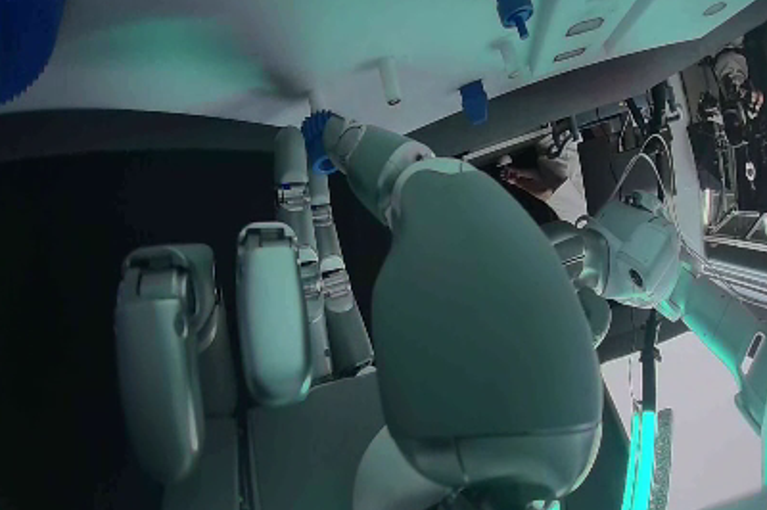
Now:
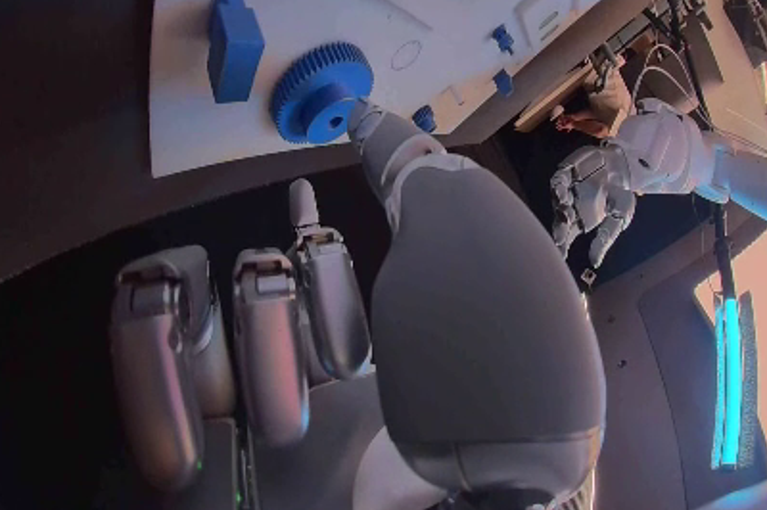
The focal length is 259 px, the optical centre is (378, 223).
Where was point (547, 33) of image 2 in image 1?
[565, 53]
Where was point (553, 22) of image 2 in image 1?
[585, 36]
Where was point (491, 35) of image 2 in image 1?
out of view
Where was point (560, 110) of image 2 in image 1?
[508, 160]
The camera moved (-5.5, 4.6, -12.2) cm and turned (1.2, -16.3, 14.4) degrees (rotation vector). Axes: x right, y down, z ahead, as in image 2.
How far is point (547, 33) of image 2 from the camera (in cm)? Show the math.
Same point in image 1: (565, 53)
Lens distortion: too large to triangulate
Depth by eye ≈ 22.1 cm
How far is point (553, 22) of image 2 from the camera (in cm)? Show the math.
Same point in image 1: (585, 36)
Lens distortion: too large to triangulate
Depth by eye ≈ 19.9 cm
